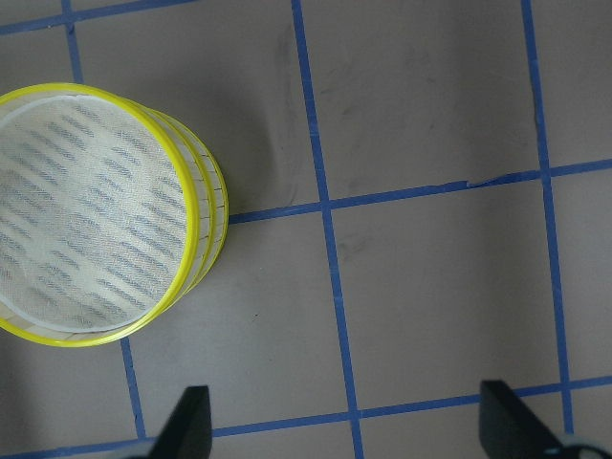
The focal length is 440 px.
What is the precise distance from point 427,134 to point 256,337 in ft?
0.95

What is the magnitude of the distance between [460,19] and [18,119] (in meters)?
0.43

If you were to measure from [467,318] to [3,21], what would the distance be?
59.5 cm

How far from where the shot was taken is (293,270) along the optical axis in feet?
1.59

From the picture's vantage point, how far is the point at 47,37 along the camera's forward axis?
1.536 ft

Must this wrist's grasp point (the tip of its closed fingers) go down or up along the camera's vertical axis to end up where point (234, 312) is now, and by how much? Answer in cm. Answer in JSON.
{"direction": "down", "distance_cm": 3.5}

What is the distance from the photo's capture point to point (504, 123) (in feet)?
1.53

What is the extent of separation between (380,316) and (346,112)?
0.22 m

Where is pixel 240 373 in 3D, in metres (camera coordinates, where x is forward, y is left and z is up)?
(0.497, 0.080, -0.165)

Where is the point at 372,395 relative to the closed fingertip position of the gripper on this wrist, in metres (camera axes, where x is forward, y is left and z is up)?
(0.337, -0.057, -0.130)

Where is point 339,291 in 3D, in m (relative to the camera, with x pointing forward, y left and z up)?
(0.486, -0.031, -0.071)

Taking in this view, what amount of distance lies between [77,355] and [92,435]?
9.7 cm

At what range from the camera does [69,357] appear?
0.50m

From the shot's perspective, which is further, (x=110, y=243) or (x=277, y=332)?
(x=277, y=332)

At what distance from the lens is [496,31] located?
1.503 ft

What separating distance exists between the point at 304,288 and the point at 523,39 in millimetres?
349

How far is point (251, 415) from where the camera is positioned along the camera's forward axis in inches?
19.74

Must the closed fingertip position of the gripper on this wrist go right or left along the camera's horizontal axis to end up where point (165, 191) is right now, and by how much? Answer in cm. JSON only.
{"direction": "left", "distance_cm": 14.0}

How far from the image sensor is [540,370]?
490mm

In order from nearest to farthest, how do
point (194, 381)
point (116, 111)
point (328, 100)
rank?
point (116, 111)
point (328, 100)
point (194, 381)

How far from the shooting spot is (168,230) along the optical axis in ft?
1.30

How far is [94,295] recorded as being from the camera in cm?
40.2

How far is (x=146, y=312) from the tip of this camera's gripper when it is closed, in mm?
285

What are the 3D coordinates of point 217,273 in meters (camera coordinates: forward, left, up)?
(0.487, 0.104, -0.051)

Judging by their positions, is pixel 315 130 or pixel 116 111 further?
pixel 315 130

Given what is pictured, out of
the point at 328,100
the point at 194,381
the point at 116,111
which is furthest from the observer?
the point at 194,381

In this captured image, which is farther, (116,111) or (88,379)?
(88,379)
